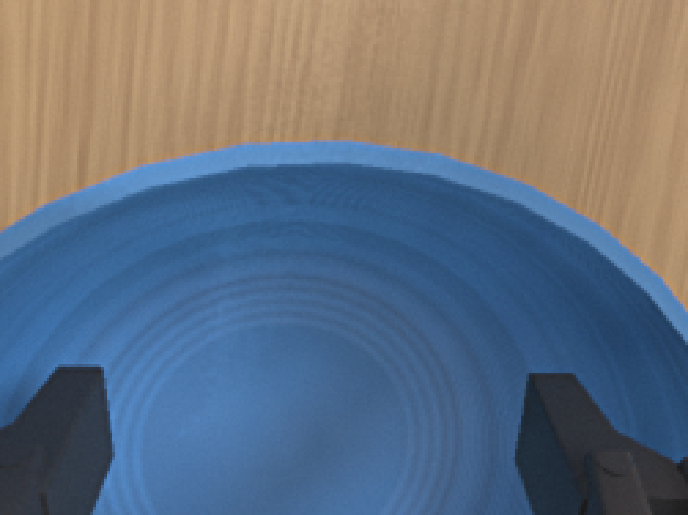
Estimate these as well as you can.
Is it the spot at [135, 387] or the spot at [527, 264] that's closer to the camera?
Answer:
Should be the spot at [527, 264].
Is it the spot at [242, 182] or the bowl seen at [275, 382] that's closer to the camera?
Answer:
Should be the spot at [242, 182].
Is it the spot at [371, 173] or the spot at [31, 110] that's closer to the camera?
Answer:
Should be the spot at [371, 173].
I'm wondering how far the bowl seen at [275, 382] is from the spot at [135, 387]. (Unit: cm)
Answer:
Roughly 3.1 cm in a straight line.
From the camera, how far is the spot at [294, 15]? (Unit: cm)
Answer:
Roughly 14.7 cm from the viewpoint.
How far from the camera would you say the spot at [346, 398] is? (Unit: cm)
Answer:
The spot at [346, 398] sits about 16.8 cm away.
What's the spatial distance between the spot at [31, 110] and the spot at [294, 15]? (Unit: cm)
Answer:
About 5.9 cm apart.
